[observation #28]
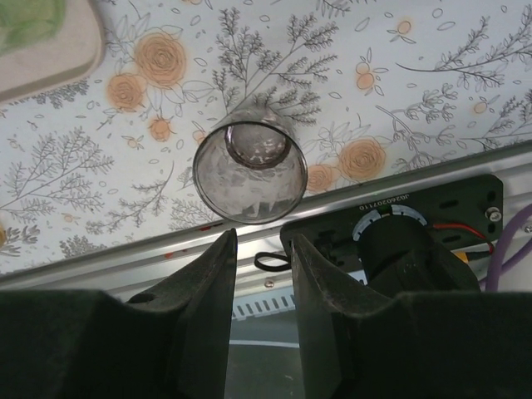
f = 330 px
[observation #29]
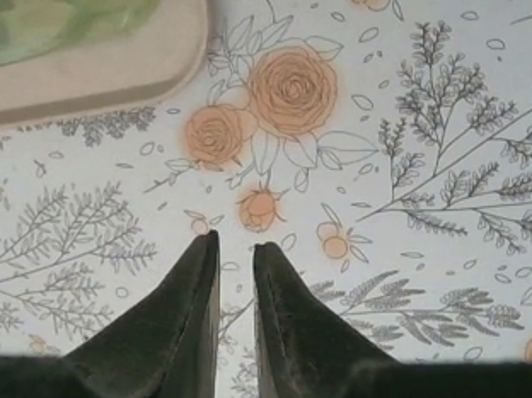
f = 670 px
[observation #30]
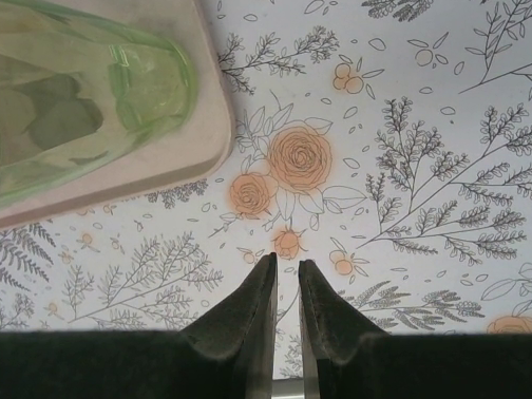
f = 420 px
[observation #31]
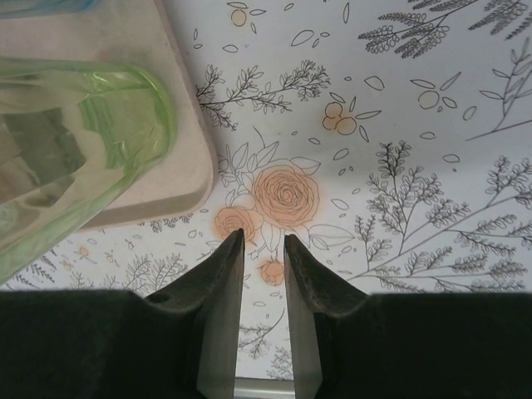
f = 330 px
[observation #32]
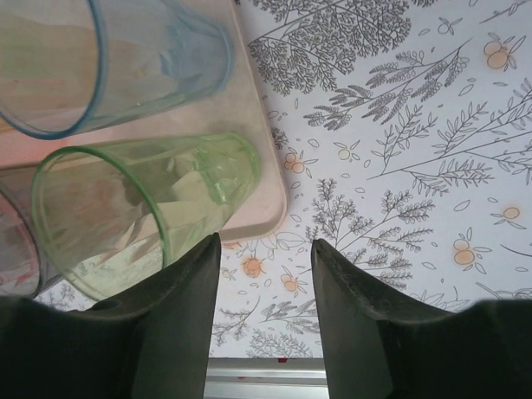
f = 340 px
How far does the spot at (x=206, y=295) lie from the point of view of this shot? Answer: 11.4 cm
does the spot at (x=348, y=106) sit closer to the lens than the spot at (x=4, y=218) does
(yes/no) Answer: No
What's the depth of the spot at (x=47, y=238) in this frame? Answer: 17.6 cm
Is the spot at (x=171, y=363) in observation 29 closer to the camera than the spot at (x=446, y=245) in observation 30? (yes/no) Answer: Yes
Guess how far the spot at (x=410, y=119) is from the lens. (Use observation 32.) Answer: 22.6 cm
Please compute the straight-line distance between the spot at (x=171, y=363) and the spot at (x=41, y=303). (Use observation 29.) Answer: 28.7 cm
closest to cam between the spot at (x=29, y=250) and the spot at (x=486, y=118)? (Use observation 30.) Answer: The spot at (x=486, y=118)
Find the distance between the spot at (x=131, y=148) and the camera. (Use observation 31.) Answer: 15.0 cm
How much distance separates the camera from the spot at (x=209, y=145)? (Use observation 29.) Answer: 30.4 cm
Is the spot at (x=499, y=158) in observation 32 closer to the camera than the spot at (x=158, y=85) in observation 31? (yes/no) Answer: No
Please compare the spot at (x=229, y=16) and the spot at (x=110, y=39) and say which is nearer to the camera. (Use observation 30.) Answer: The spot at (x=110, y=39)
